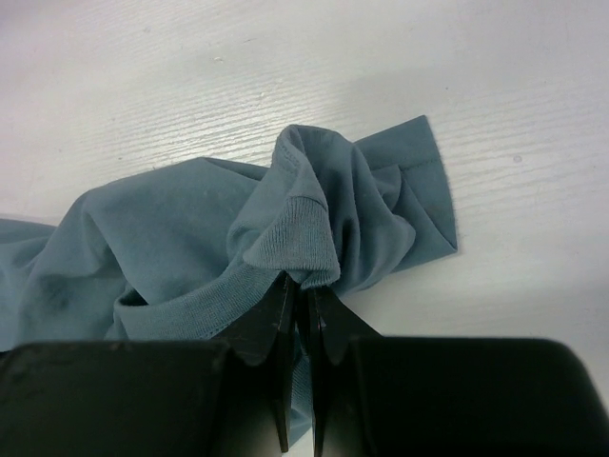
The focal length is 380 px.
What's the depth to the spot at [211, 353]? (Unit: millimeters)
39 mm
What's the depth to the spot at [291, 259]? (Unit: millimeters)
130 mm
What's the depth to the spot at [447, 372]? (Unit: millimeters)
32 mm
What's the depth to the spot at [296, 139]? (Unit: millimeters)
160 mm
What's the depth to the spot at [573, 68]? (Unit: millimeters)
179 mm
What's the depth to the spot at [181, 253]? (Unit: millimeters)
200 mm
